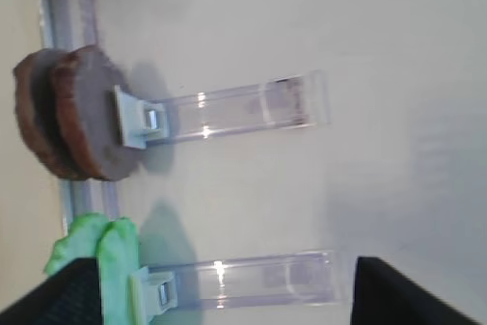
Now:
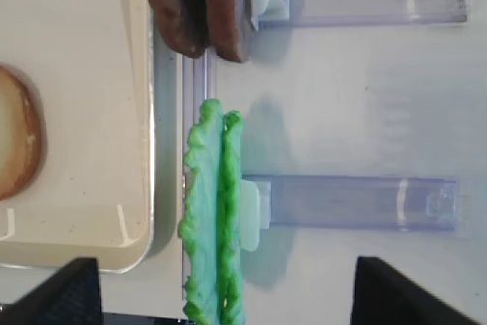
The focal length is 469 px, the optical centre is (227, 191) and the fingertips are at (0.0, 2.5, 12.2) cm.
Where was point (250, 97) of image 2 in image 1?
[149, 202]
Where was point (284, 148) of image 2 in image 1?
[183, 242]
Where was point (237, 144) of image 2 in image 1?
[115, 246]
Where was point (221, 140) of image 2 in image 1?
[95, 246]
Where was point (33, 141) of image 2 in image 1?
out of view
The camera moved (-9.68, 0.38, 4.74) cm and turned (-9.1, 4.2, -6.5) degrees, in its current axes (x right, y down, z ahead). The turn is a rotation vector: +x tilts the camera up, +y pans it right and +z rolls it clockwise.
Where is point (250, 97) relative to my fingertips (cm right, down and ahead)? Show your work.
Same point in image 1: (149, 202)
Lens distortion: small
With the camera's turn undone = (149, 202) rotated by (9.1, -4.2, 6.5) degrees = (116, 116)
Disparity in x = 116 - 250 = -134 px
Pixels from centre = 116 - 227 = -111 px
Depth = (focal length · move right - pixels from centre · move ahead) / disparity = (469 · (-9.68) - (-111) · 4.74) / (-134) = (-4539.92 - (-526.14)) / (-134) = -4013.78 / (-134) = 30.0 cm
Right of the camera = (x - centre x) · depth / focal length = (250 - 227) · 30.0 / 469 = 1.5 cm
Down from the camera = (y - centre y) · depth / focal length = (97 - 191) · 30.0 / 469 = -6.0 cm
Offset = (right, down, depth) - fingertips = (1.5, -6.0, 30.0) - (0.0, 2.5, 12.2) = (1.5, -8.5, 17.8) cm
Between the fingers? no
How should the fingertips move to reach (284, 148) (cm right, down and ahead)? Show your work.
Same point in image 1: (183, 242)
Lens distortion: small
With the camera's turn undone = (183, 242) rotated by (9.1, -4.2, 6.5) degrees = (147, 160)
Disparity in x = 147 - 284 = -137 px
Pixels from centre = 147 - 227 = -80 px
Depth = (focal length · move right - pixels from centre · move ahead) / disparity = (469 · (-9.68) - (-80) · 4.74) / (-137) = (-4539.92 - (-379.2)) / (-137) = -4160.72 / (-137) = 30.4 cm
Right of the camera = (x - centre x) · depth / focal length = (284 - 227) · 30.4 / 469 = 3.7 cm
Down from the camera = (y - centre y) · depth / focal length = (148 - 191) · 30.4 / 469 = -2.8 cm
Offset = (right, down, depth) - fingertips = (3.7, -2.8, 30.4) - (0.0, 2.5, 12.2) = (3.7, -5.3, 18.2) cm
Between the fingers? no
